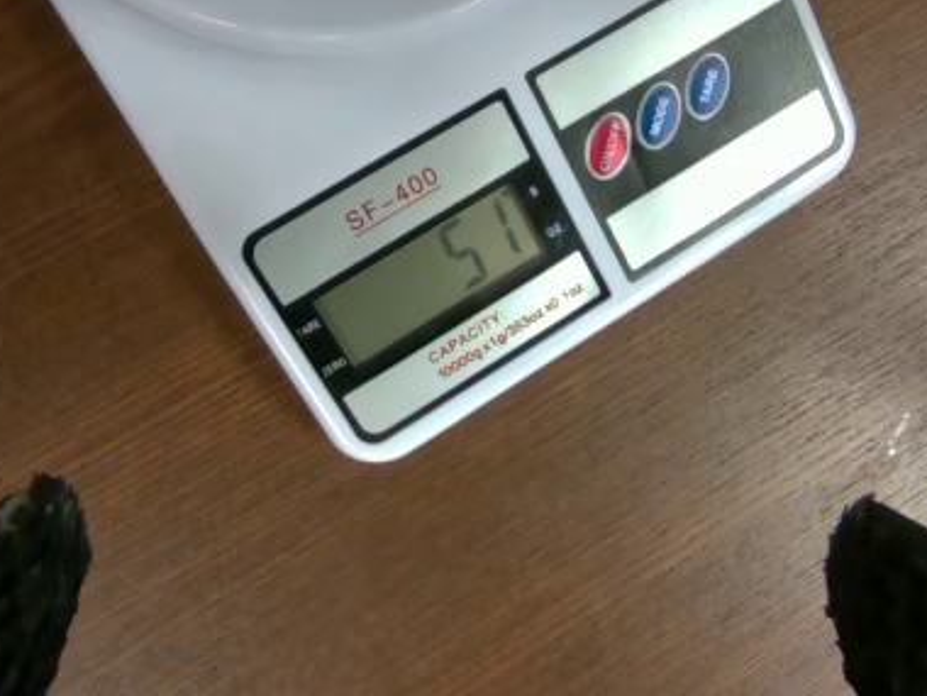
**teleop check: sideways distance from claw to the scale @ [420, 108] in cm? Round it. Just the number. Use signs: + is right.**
-1

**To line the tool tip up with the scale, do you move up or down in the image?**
up

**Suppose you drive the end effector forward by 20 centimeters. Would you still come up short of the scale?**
no

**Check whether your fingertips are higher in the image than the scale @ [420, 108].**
no

